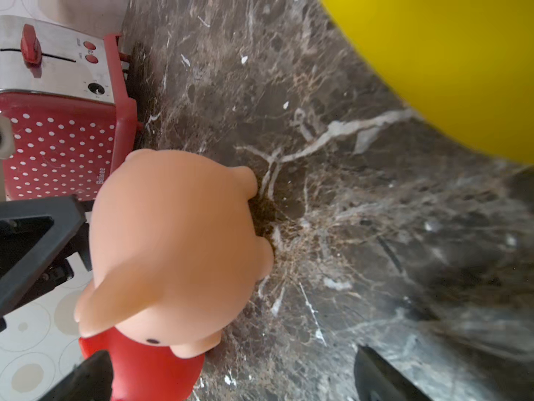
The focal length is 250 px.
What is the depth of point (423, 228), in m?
0.098
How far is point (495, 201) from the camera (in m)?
0.081
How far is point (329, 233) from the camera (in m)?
0.132
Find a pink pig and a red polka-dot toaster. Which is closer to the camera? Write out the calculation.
Pink pig: at (181, 257), depth ≈ 11.7 cm
Red polka-dot toaster: at (48, 71), depth ≈ 31.8 cm
Compare the depths: 11.7 < 31.8
Answer: pink pig
